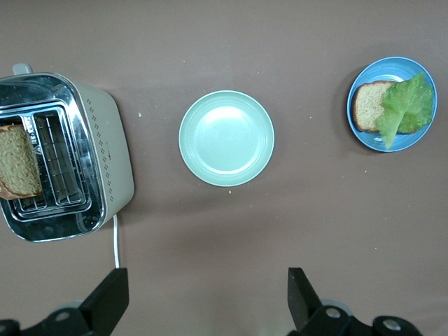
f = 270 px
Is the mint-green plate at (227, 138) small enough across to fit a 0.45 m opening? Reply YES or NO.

YES

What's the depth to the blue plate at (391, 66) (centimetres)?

57.2 cm

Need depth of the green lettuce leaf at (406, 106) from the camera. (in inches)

21.7 in

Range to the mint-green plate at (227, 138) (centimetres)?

58.0 cm

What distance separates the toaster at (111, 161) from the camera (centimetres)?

46.3 cm

